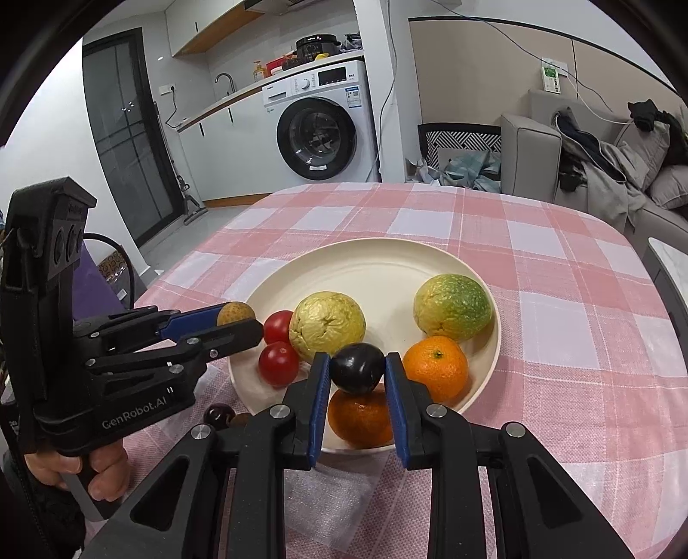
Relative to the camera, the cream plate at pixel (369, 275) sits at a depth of 24.7 cm.
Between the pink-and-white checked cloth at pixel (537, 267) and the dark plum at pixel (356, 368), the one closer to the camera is the dark plum.
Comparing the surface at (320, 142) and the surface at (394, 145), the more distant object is the surface at (320, 142).
